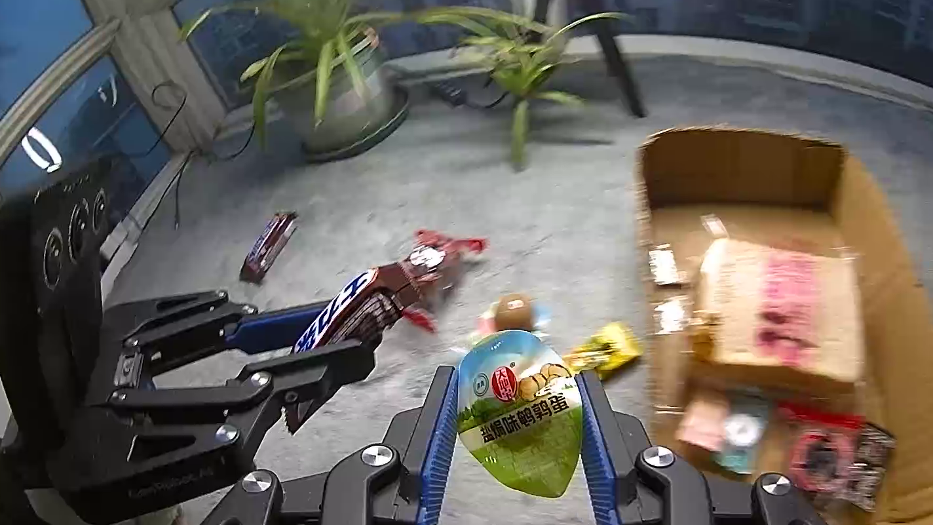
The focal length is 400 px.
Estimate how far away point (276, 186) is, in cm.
42.7
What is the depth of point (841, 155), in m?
0.209
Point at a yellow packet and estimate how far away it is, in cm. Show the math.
Position in the image: (606, 350)
Edges: (590, 336), (618, 373)
Span in pixels = sqrt((618 - 590)^2 + (373 - 336)^2) = 46 px
Actual span ≈ 2.8 cm
Depth = focal length * actual span / span in pixels = 400 * 2.8 / 46 = 24.3 cm
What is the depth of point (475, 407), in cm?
11.8
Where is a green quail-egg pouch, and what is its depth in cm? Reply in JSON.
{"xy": [519, 421], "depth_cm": 11.1}
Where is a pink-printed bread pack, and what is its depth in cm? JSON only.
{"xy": [780, 309], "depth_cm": 17.9}
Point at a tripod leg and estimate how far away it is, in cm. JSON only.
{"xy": [617, 66], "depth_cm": 33.2}
